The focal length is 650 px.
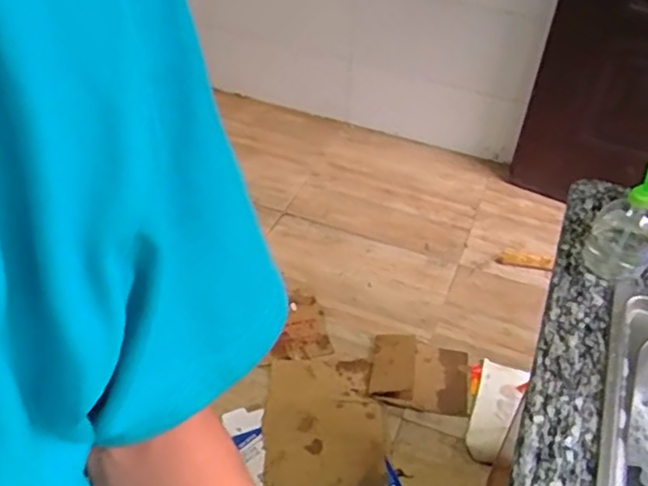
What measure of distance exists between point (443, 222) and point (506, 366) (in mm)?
566

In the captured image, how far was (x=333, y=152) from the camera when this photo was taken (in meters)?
2.330

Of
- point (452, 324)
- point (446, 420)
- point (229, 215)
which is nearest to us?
point (229, 215)

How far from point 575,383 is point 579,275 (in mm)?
187

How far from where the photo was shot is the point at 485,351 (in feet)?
5.613

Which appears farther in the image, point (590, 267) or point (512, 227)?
point (512, 227)

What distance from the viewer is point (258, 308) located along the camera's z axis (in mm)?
344

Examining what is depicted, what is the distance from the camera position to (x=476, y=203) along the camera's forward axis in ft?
7.219

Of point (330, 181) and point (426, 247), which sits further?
point (330, 181)

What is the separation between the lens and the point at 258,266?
33.6 centimetres

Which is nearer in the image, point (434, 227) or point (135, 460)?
point (135, 460)

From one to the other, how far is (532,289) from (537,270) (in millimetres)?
62

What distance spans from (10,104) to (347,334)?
1598mm

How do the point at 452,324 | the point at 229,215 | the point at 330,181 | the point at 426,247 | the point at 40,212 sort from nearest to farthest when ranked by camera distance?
the point at 40,212 < the point at 229,215 < the point at 452,324 < the point at 426,247 < the point at 330,181

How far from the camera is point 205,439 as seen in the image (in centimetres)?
34.7

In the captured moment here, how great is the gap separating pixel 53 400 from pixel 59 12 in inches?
5.27

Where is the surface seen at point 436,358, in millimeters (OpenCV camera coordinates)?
(298, 306, 1704)

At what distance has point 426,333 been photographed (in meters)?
1.754

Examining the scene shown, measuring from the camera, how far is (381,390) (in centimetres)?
160.0

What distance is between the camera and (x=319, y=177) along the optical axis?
2.247 meters

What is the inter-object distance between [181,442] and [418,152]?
206.4 cm

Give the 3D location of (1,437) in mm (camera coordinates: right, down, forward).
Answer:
(-102, 62, 210)

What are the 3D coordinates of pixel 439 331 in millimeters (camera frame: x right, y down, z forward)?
(318, 242, 1768)
